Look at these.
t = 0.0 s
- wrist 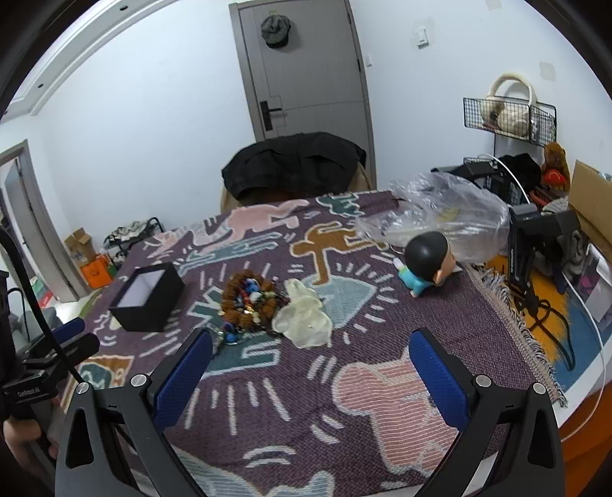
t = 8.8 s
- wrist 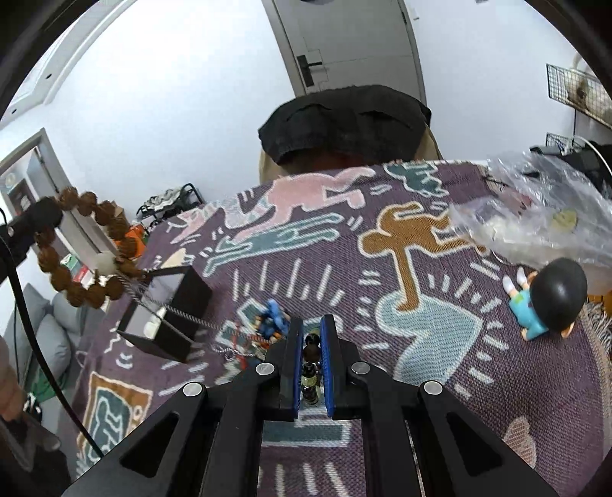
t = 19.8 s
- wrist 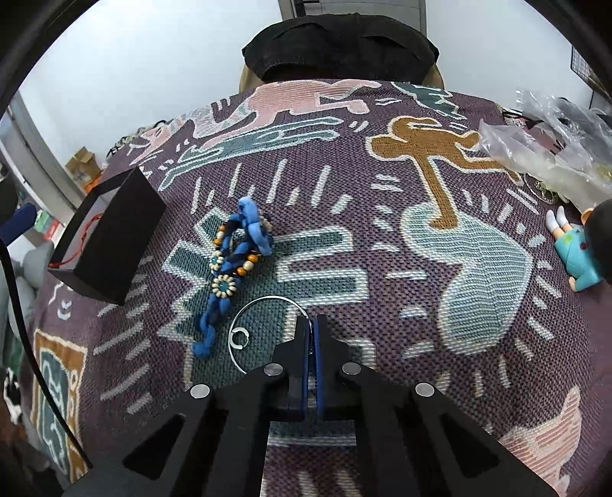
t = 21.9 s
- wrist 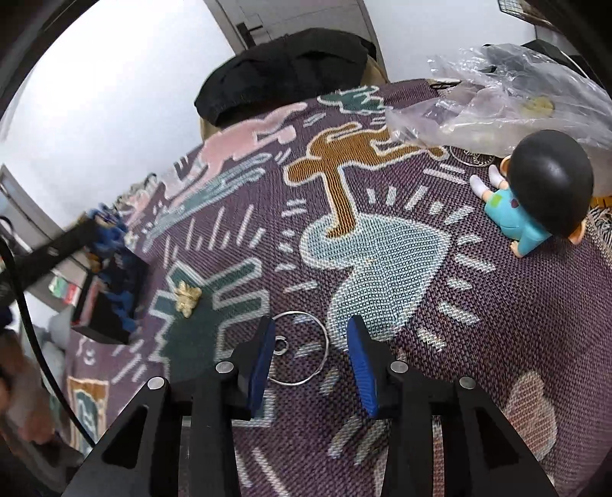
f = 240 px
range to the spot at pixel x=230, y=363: 7.9 cm
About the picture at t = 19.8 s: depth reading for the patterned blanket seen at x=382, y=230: 15.6 cm
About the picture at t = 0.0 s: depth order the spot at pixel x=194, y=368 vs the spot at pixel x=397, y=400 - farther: the spot at pixel x=397, y=400
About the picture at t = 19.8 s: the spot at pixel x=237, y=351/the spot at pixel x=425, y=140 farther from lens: the spot at pixel x=425, y=140
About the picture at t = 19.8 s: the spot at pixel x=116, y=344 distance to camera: 13.7 cm
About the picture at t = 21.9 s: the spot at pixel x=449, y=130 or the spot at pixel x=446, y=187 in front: the spot at pixel x=449, y=130
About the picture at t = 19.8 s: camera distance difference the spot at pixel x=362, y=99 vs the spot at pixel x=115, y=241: 13.6 cm
